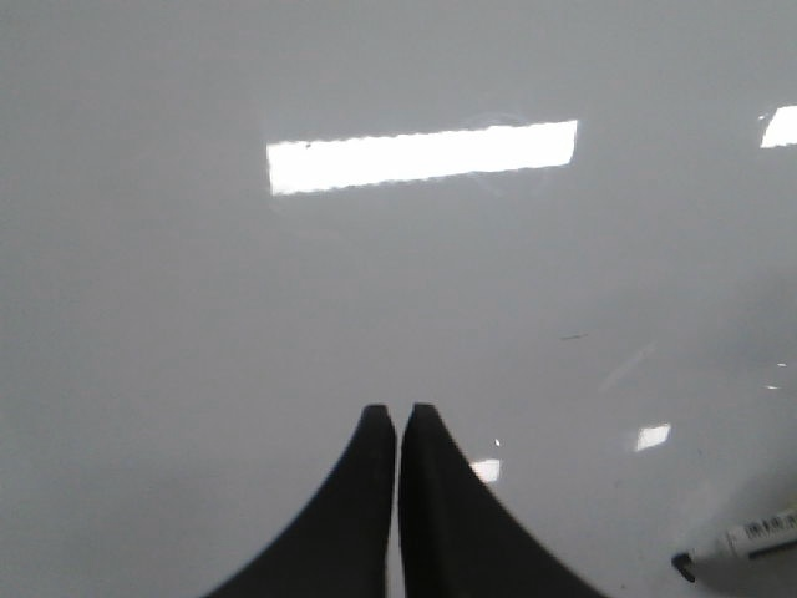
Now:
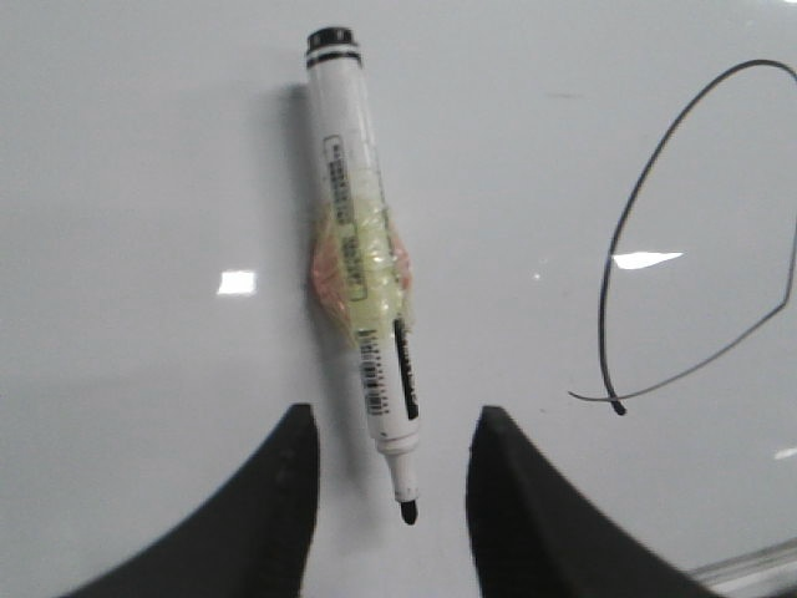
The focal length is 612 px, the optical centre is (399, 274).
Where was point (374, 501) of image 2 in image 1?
out of view
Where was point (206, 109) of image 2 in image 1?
[340, 395]
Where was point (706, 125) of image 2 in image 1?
[689, 333]
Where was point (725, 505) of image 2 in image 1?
out of view
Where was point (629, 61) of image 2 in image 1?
[616, 302]
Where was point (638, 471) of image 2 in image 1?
out of view
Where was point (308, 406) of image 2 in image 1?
on the gripper
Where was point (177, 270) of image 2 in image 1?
hidden
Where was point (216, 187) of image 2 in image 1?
hidden
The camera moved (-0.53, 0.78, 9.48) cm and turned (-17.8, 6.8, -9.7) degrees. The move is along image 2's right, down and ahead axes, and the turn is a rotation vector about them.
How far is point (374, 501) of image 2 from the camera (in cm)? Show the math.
Match in image 1: out of view, so can't triangulate
Depth ≈ 20.0 cm
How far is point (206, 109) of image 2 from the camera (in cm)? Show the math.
Match in image 1: (340, 395)
Lens distortion: small
With the camera's turn undone = (340, 395) rotated by (17.8, -6.8, 9.7) degrees = (263, 186)
Disparity in y = 186 - 109 = 77 px
Pixels from centre = 186 - 274 = -88 px
Depth = (focal length · move down - pixels from centre · move ahead) / disparity = (612 · 0.78 - (-88) · 9.48) / 77 = (477.36 - (-834.24)) / 77 = 1311.6 / 77 = 17.0 cm
